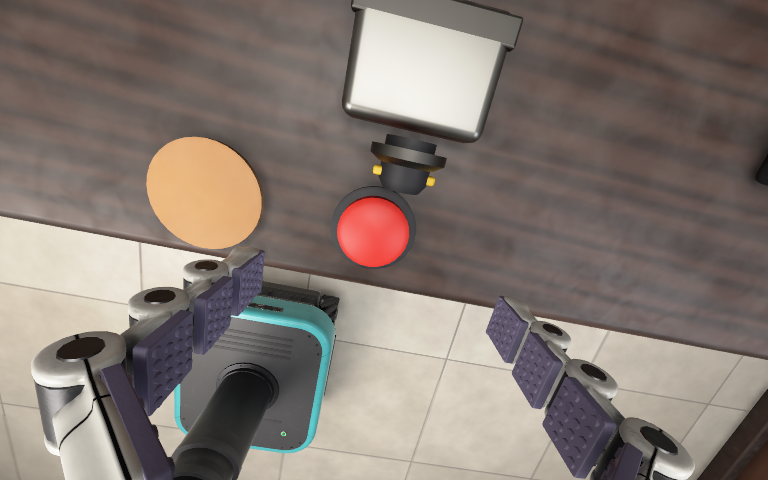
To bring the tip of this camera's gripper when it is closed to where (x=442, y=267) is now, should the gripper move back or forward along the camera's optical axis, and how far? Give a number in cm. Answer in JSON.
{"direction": "forward", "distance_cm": 11.5}

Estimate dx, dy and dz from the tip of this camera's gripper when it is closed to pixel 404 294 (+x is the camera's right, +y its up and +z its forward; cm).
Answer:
(7.9, -18.0, 96.4)

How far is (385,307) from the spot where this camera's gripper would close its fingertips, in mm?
1008

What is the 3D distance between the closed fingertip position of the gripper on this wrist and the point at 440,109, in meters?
0.128

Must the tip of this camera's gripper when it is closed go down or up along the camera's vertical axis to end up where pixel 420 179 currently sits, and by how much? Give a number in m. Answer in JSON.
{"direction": "up", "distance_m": 0.063}

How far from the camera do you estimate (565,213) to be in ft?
0.814

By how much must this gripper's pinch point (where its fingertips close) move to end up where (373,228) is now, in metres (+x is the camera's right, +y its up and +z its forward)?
(-0.007, 0.035, 0.083)

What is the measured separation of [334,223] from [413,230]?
0.066 m

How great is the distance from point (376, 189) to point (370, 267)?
6.8 cm

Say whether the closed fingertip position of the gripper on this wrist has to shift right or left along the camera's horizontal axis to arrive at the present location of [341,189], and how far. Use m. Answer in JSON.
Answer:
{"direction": "left", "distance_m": 0.033}

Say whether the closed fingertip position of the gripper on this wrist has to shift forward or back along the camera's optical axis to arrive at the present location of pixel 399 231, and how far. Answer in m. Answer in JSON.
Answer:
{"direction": "forward", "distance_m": 0.084}

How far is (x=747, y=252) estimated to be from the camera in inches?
10.28

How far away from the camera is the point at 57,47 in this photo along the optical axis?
0.678ft

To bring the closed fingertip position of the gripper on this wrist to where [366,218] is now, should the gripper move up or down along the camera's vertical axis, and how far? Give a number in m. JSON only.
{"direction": "up", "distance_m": 0.043}

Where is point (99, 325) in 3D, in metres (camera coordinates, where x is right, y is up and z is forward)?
(-1.103, -0.331, 1.139)

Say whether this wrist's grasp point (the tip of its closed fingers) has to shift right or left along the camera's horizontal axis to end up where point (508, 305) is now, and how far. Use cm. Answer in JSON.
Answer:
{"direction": "right", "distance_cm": 6.0}

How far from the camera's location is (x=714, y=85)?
0.718 feet

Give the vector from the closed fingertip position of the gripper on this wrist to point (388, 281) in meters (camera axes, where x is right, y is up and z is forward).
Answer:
(0.006, -0.011, 0.119)

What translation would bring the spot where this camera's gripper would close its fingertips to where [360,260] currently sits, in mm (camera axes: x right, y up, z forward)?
(-18, 10, 92)

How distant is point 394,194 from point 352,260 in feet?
0.221
